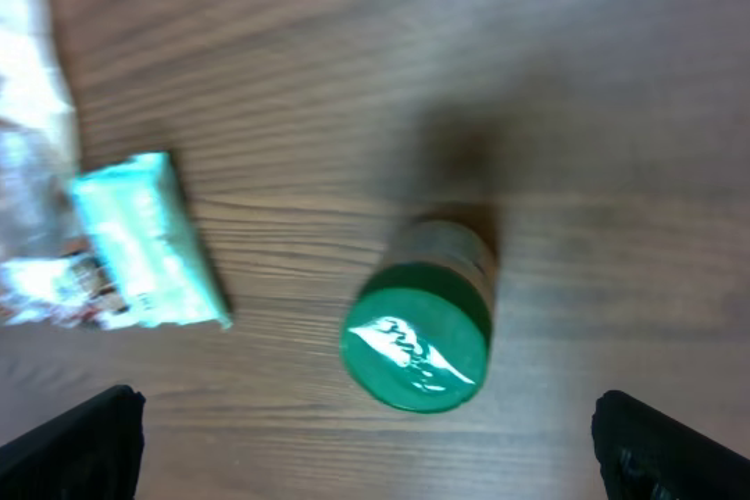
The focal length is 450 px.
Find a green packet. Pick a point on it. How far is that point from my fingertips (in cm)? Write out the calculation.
Where the fingertips would meet: at (378, 413), depth ~ 9.5 cm
Green packet: at (138, 227), depth ~ 28.0 cm
Forward = object depth - fingertip depth = 28.0 - 9.5 = 18.5 cm
Right of the fingertips ~ -15.0 cm
Down from the fingertips ~ -4.8 cm
Straight-line distance = sqrt(forward**2 + right**2 + down**2) = sqrt(18.5**2 + (-15.0)**2 + (-4.8)**2) = 24.3 cm
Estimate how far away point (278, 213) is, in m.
0.28
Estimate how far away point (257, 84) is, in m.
0.25
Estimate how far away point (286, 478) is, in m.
0.38
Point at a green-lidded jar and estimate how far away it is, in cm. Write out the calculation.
Pixel: (415, 334)
Opposite edges: (353, 306), (492, 324)
Size in pixels = sqrt((492 - 353)**2 + (324 - 306)**2) = 140 px
Actual size ~ 5.9 cm
Depth = focal length * actual size / size in pixels = 450 * 5.9 / 140 = 19.0 cm
